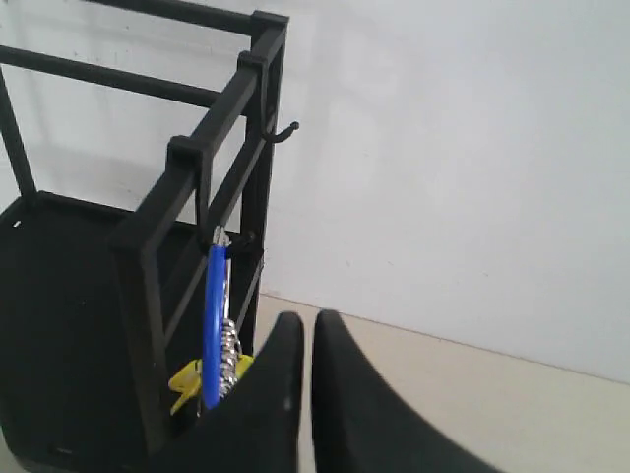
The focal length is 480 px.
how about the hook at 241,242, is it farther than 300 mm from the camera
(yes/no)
Yes.
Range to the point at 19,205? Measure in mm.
463 mm.
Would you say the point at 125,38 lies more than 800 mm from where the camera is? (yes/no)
No.
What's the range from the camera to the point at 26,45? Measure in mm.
474 mm.
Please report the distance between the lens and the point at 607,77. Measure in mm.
386 mm.
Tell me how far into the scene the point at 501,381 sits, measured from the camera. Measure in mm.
593 mm.
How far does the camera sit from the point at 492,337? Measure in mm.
612 mm.
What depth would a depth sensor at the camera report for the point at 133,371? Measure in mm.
195 mm.
